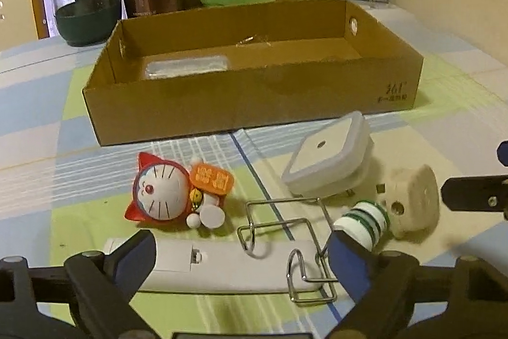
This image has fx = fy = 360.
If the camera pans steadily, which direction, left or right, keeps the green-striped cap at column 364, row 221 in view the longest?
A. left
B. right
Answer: B
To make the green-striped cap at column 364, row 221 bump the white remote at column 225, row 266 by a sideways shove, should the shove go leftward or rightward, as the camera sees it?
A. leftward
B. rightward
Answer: A
